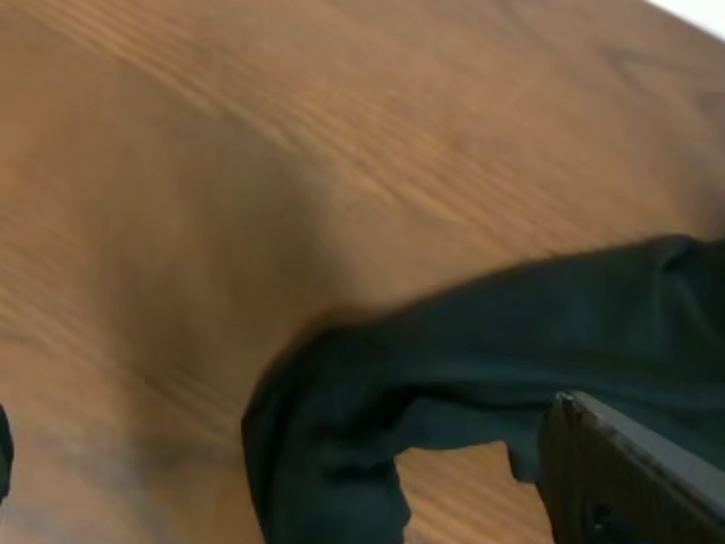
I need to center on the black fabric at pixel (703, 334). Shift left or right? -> right
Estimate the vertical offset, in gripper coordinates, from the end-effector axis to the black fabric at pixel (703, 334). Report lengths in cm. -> 19.0 down
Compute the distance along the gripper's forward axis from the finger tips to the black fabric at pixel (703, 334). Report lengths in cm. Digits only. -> 26.4
